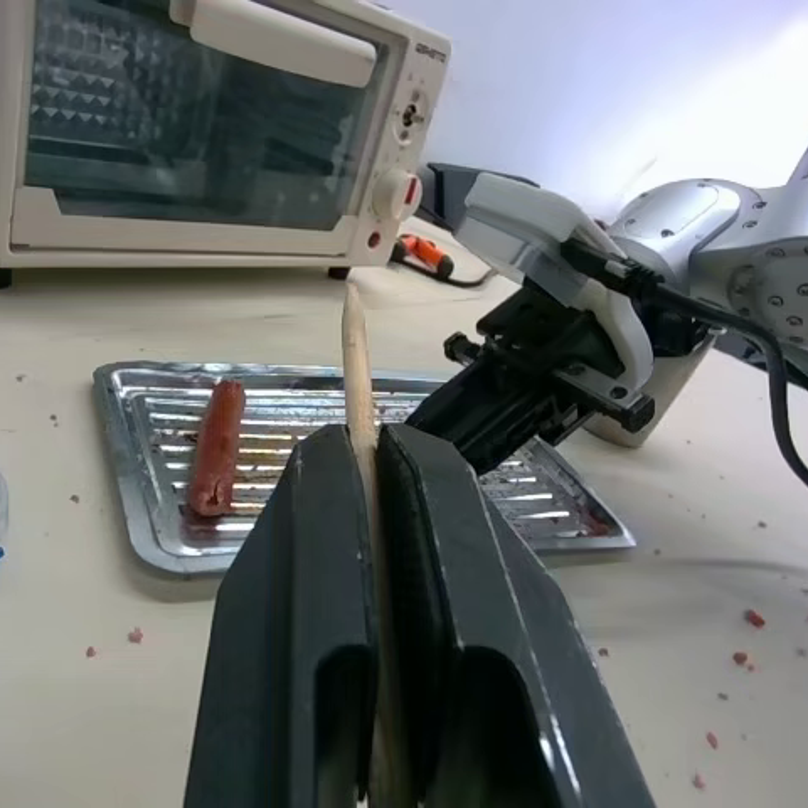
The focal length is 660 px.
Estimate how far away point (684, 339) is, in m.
0.314
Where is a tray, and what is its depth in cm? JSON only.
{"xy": [152, 403], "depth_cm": 29.7}
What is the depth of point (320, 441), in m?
0.085
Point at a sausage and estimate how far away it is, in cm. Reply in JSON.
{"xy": [219, 433], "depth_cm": 27.5}
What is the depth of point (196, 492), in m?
0.247
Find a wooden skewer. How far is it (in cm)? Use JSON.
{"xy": [391, 775], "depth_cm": 6.6}
